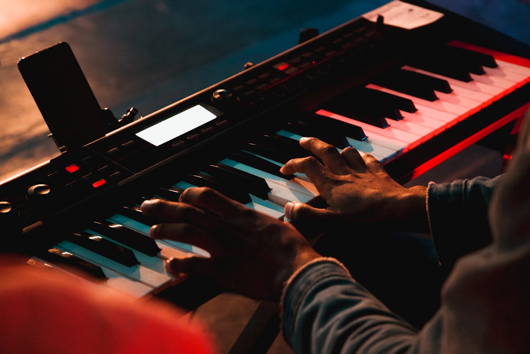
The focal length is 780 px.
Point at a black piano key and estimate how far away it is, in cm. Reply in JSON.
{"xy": [327, 129], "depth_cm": 89.8}
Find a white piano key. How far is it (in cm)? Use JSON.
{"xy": [107, 282], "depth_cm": 69.1}
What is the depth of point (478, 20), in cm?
105.5
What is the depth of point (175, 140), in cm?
83.6
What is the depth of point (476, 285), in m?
0.502
